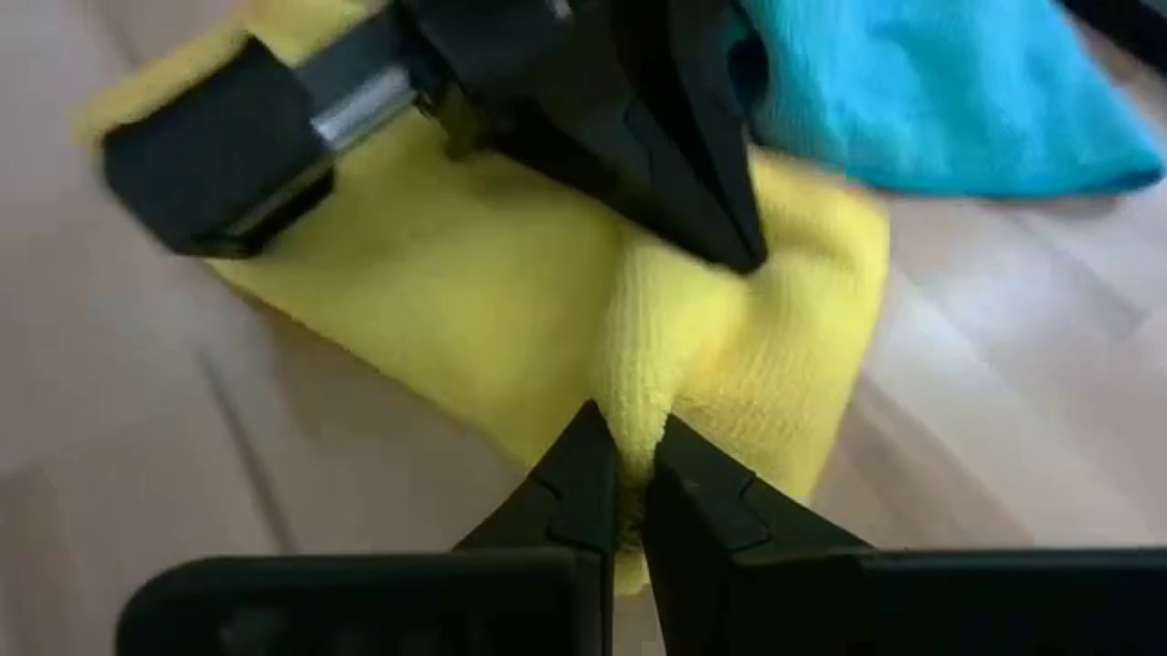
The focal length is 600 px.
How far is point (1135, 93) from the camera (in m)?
0.240
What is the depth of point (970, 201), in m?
0.197
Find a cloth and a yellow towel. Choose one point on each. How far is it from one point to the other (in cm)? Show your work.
Cloth: at (945, 97), depth ≈ 20.5 cm
Yellow towel: at (460, 270), depth ≈ 13.0 cm
Gap in the image plane ≈ 16.8 cm
Depth gap = 20.5 − 13.0 = 7.5 cm
Total distance = √(gap in the image plane² + depth gap²) = √(16.8² + 7.5²) = 18.4 cm
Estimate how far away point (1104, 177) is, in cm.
19.7
